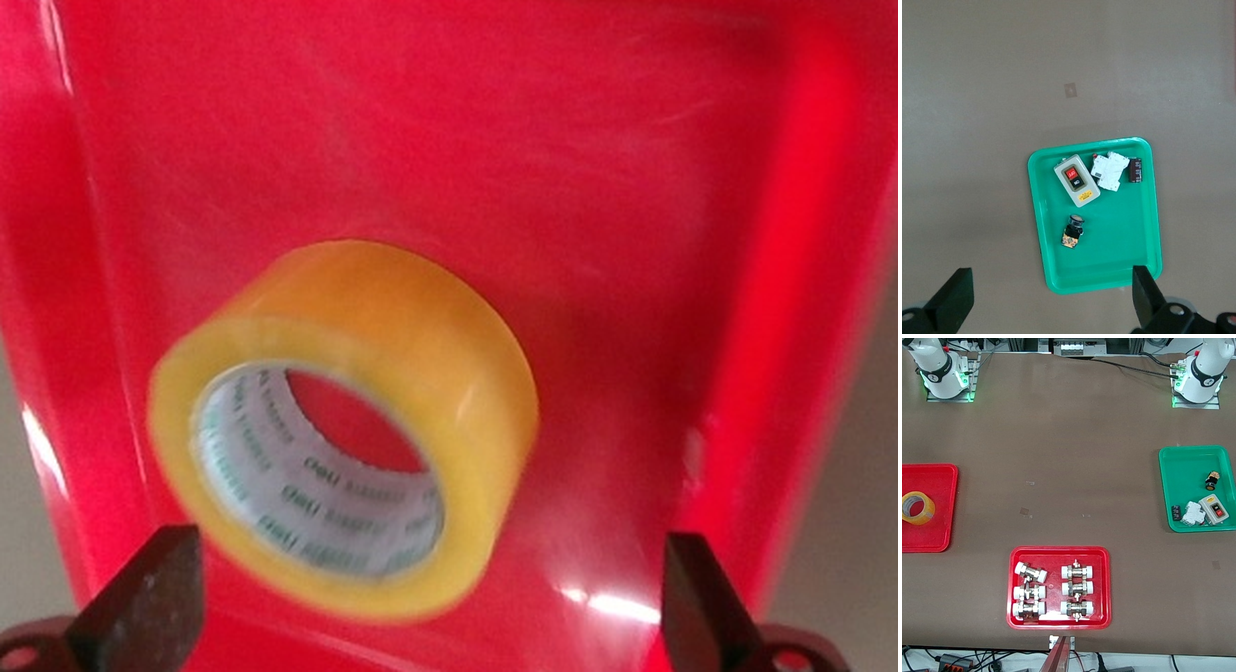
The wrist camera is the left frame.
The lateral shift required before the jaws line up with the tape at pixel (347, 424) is 4 cm left.
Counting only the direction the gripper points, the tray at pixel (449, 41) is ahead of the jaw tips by 6 cm.
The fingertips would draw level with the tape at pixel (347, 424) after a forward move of 12 cm.
